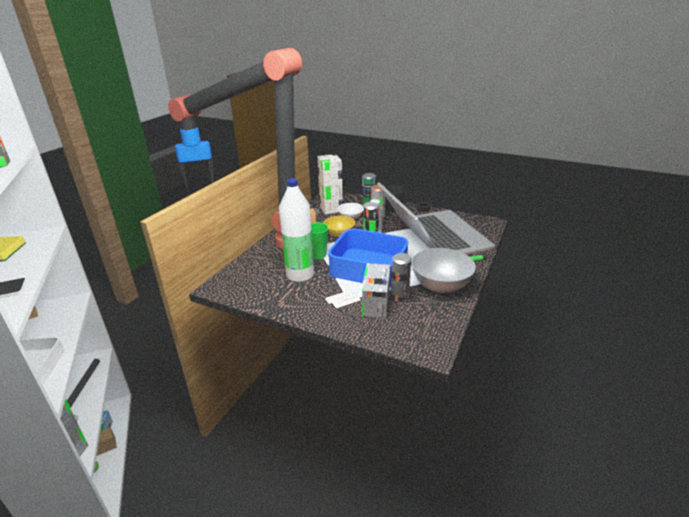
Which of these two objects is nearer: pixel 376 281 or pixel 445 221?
pixel 376 281

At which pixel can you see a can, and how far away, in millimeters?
(400, 277), 1237 millimeters

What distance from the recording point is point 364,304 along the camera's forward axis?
1.210 metres

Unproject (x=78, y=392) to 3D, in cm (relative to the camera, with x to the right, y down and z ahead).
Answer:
(-90.8, 45.8, 153.9)

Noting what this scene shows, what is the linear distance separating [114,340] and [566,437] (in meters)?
2.045

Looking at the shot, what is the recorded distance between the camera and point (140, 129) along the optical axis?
2595 mm

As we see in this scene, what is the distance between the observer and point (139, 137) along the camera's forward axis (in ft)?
8.514

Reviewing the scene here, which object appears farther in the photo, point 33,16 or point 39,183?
point 33,16

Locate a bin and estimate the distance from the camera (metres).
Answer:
[363, 251], 1.525 metres

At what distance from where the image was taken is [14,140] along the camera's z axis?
1.315 m

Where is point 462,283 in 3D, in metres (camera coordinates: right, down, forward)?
(0.330, 0.068, 1.254)

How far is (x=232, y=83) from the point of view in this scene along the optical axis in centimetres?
136.4

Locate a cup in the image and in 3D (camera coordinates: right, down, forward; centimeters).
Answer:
(319, 239), at (-7.9, -5.9, 144.6)

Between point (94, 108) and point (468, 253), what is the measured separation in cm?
202.9

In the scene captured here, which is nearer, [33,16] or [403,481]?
[403,481]

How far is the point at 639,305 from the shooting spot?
236.4 centimetres

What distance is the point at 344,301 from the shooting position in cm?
129.0

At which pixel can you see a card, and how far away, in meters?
(342, 299), 1.297 meters

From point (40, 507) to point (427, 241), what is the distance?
4.486ft

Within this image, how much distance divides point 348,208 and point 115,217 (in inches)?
60.42

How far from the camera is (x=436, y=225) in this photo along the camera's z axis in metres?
1.655
